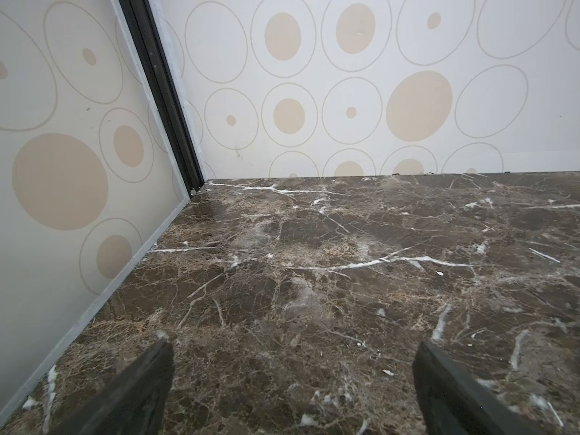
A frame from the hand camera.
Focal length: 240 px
if the hand moves 0.094 m straight ahead, does it still fall short of the dark slab
True or false? Answer: true
how far left or right do the fingers have to go to be in line with the dark slab Answer: right: 0.007 m
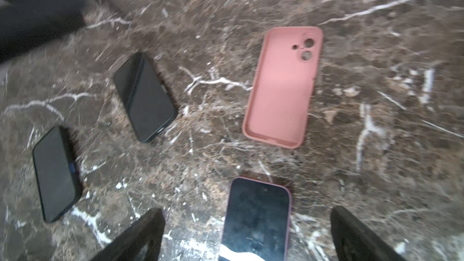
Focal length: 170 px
if the hand moves 0.058 m straight ahead, does it still fall short of the black phone case near x=54, y=209
True or false? Answer: true
how far left or right do the fingers have to go to be in line with the black phone case near x=54, y=209 Answer: left: 0.305 m
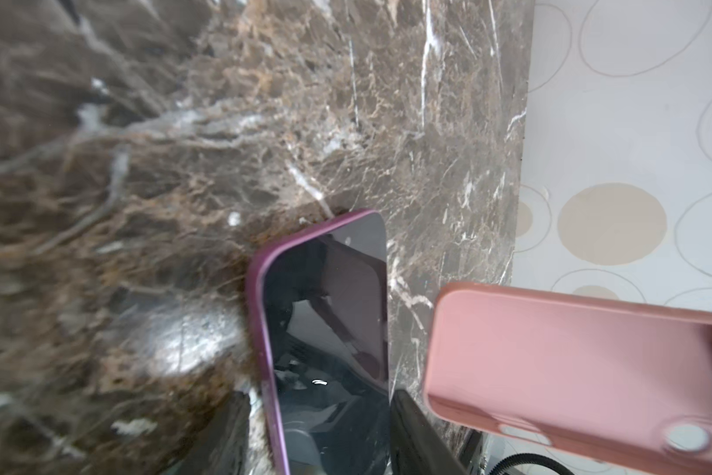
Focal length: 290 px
if the hand moves 0.058 m straight ahead, does it still fall short of the magenta phone near x=318, y=274
True or false? Answer: false
how far left or right do the fingers have to go to be in line with the magenta phone near x=318, y=274 Answer: right: 0.002 m
